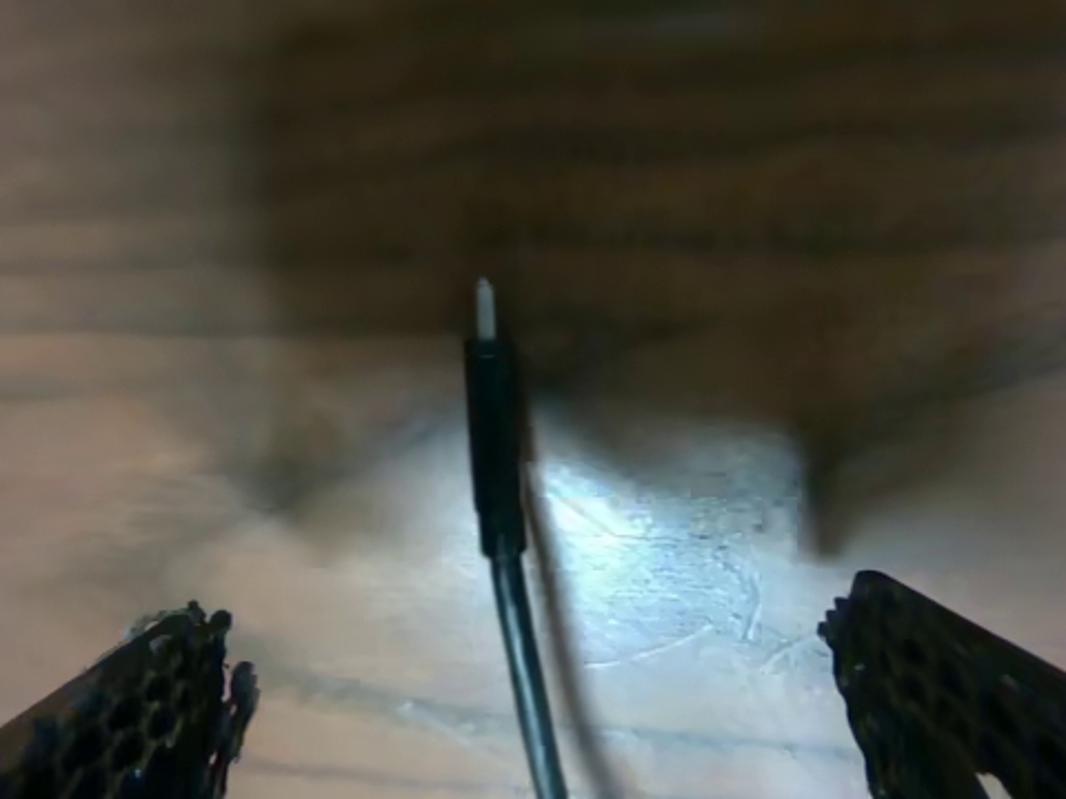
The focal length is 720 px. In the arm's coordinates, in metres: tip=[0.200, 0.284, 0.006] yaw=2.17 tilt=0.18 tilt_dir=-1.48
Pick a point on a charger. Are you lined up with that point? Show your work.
Charger: pixel (494, 422)
Where the gripper would land: (521, 590)
Offset right in the picture ≈ -0.004 m
Offset up in the picture ≈ 0.028 m
Picture right, in the arm's axes = (cos(yaw), sin(yaw)) = (cos(2.17), sin(2.17)) = (-0.564, 0.826)
Picture up, in the arm's axes = (-sin(yaw), cos(yaw)) = (-0.826, -0.564)
Move = offset right × picture right + offset up × picture up = -0.004 × (-0.564, 0.826) + 0.028 × (-0.826, -0.564) = (-0.021, -0.019) m
New position = tip + move = (0.200, 0.284) + (-0.021, -0.019) = (0.179, 0.265) m
Distance to move = √((-0.021)² + (-0.019)²) = 0.028 m
Lined up (within 0.02 m)? 0.028 ≥ 0.02, so no
